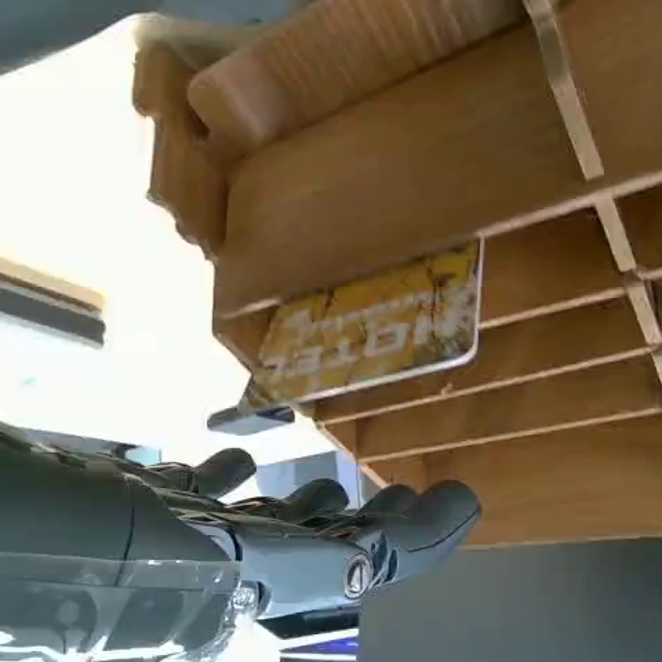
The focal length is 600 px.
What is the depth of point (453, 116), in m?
0.140
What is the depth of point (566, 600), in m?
0.264
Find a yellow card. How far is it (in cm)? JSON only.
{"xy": [377, 327], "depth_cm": 12.4}
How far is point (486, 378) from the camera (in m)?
0.167
